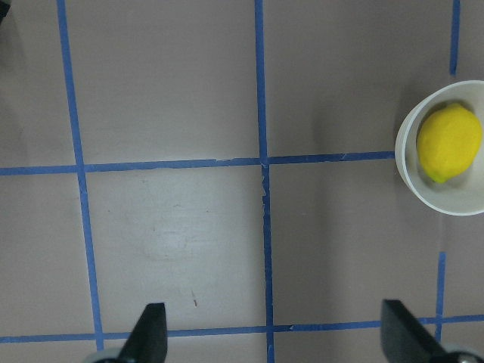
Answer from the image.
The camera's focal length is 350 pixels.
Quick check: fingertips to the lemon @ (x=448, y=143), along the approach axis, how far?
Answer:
Around 0.250m forward.
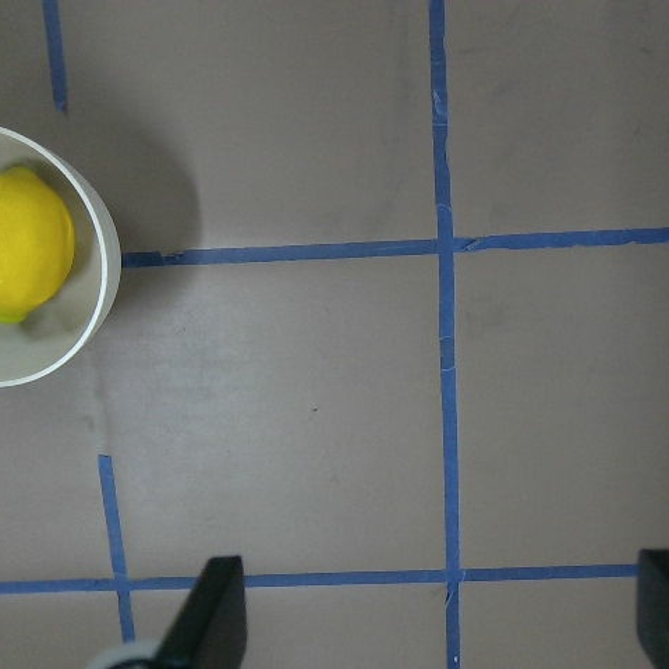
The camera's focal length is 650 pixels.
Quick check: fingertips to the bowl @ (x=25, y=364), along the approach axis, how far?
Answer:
Around 0.235m forward.
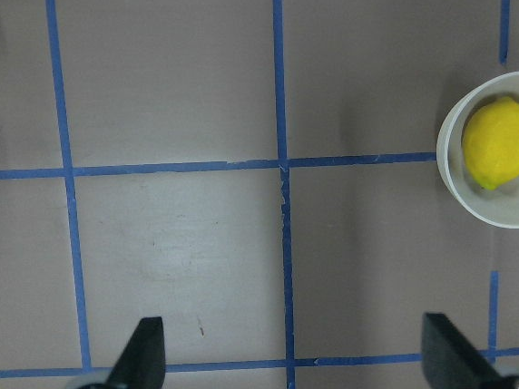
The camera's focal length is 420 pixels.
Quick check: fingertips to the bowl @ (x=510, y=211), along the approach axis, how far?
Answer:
Around 0.274m forward.
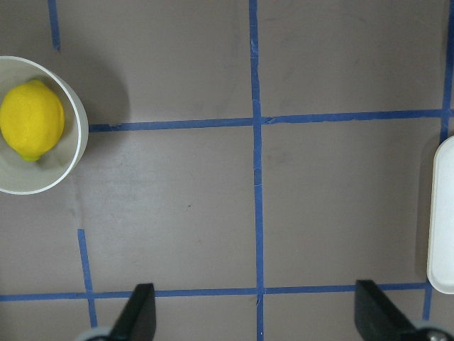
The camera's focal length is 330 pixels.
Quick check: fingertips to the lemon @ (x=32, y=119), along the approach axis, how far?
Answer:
Around 0.213m forward.
